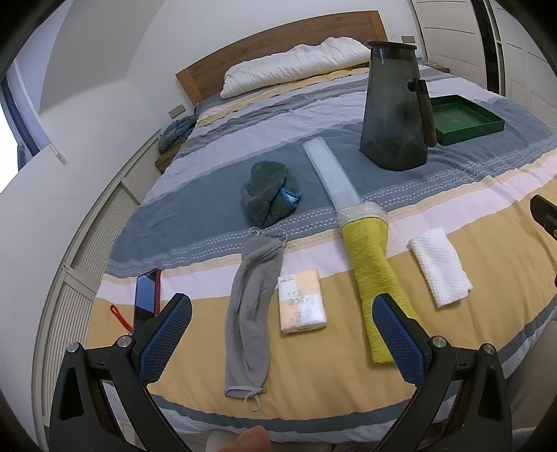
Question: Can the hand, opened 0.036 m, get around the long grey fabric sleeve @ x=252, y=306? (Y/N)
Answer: N

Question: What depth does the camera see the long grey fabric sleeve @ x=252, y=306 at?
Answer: 0.255 m

